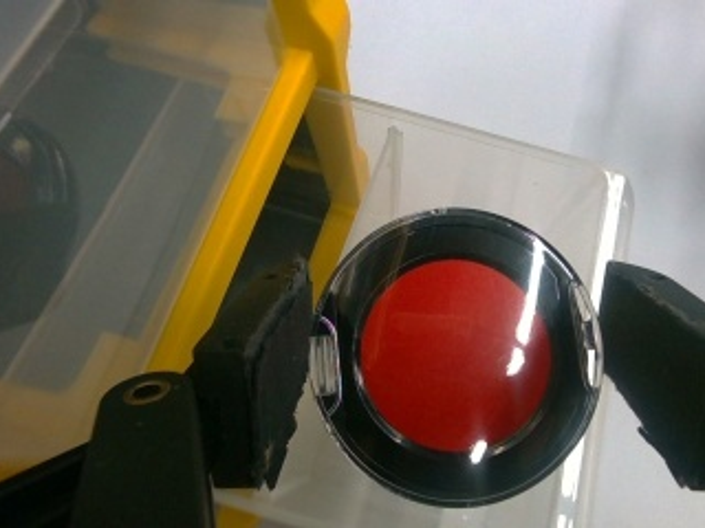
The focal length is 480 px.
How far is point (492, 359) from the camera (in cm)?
8.5
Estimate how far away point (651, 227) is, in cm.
25.6
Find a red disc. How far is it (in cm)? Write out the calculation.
Pixel: (454, 355)
Opposite edges: (456, 260), (456, 449)
Size in pixels = 449 − 260 = 189 px
True size ≈ 3.3 cm
Distance from the camera = focal length × true size ÷ size in pixels = 480 × 3.3 ÷ 189 = 8.4 cm
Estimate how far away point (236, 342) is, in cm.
6.7
